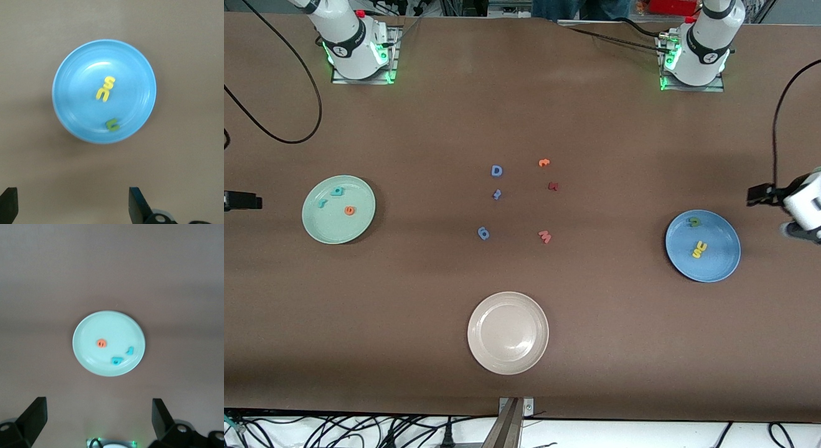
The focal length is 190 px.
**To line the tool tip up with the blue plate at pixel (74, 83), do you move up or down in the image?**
Up

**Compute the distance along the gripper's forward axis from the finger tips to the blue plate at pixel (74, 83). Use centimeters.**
21.2 cm

